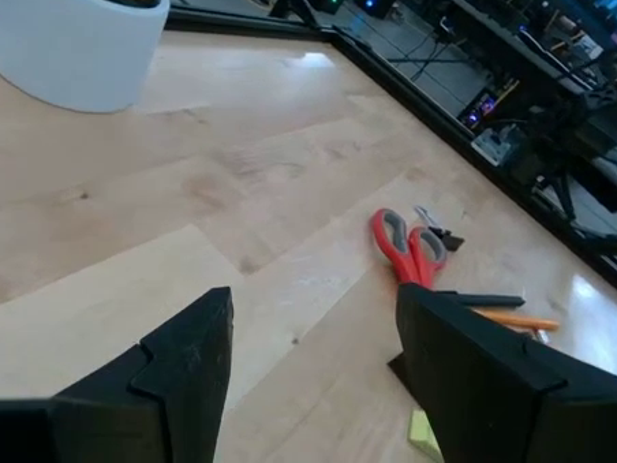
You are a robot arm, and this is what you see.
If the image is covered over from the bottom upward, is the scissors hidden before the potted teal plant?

yes

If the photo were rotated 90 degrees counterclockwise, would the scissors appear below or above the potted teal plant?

above

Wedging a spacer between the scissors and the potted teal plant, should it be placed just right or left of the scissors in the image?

left

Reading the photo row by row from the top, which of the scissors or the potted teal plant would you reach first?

the potted teal plant

